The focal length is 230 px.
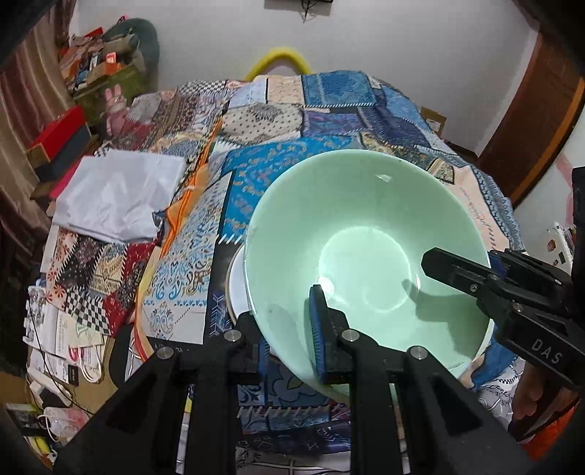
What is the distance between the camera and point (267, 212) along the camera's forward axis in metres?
0.109

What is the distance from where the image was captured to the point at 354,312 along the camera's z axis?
0.128 m

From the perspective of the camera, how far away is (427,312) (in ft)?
0.412

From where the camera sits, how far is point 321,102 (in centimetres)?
68.8

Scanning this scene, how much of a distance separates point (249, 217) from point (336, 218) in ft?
0.575

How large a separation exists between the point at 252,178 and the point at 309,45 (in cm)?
141.7

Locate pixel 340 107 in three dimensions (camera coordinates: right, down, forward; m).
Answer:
(0.162, -0.448, 0.676)

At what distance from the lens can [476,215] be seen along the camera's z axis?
36.6 centimetres

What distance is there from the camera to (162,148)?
575mm

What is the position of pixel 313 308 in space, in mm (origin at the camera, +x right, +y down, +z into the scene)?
(9, 34, 101)

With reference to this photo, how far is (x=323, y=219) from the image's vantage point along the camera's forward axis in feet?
0.473

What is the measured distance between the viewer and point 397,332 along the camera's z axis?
0.396 feet

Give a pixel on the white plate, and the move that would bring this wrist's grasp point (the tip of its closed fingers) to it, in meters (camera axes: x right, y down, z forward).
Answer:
(236,289), offset (-0.050, 0.011, 0.058)

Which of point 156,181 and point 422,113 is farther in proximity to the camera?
point 422,113

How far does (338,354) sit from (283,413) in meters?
0.180

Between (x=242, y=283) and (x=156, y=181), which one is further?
(x=156, y=181)

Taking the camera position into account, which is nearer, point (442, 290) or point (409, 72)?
point (442, 290)

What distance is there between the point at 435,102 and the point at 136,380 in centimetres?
218.9

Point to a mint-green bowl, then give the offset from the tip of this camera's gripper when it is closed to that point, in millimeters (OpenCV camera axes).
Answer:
(366, 249), offset (50, -26, 18)
